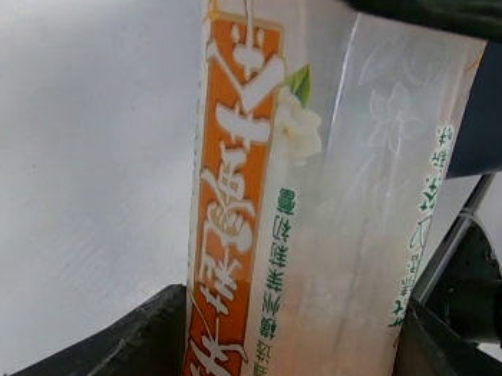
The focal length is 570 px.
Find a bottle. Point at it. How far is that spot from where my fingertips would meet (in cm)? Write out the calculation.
Where the fingertips would meet: at (289, 300), depth ≈ 14.9 cm
Bottle: at (330, 104), depth ≈ 9.4 cm
Ahead = object depth − fingertip depth = 9.4 − 14.9 = -5.5 cm
Right of the fingertips ≈ 0.9 cm
Down from the fingertips ≈ -3.9 cm
Distance = √(ahead² + right² + down²) = √((-5.5)² + 0.9² + (-3.9)²) = 6.8 cm
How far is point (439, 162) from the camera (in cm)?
10.6
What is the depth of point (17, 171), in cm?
30.0
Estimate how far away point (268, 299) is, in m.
0.109
